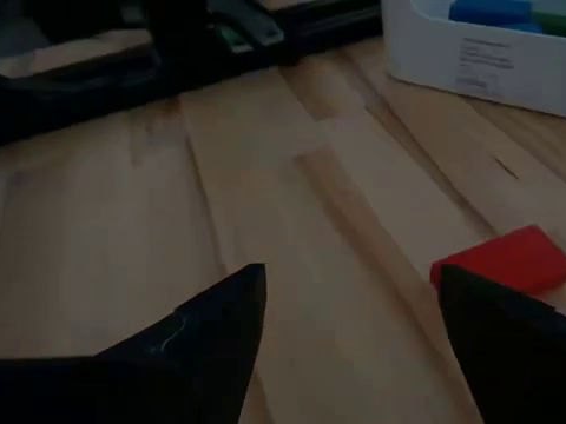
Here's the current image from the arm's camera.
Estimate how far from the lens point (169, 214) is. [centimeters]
25.5
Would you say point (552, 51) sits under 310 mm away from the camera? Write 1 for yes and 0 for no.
1
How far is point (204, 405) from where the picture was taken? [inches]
2.6
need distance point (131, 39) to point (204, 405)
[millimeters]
448
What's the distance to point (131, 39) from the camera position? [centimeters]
42.8
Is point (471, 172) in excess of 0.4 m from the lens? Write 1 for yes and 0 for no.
0
